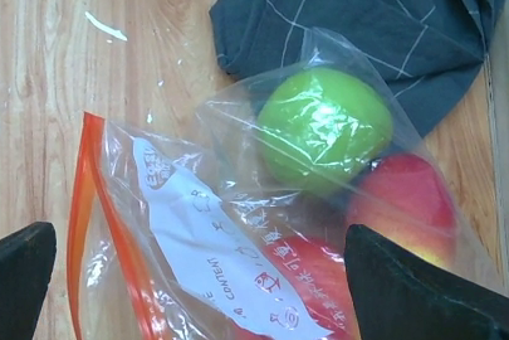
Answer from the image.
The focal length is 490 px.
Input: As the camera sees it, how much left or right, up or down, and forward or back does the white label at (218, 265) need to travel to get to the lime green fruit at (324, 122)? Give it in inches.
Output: 2.3 inches to the right; 2.9 inches up; 1.2 inches forward
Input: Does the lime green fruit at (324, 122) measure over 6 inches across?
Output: no
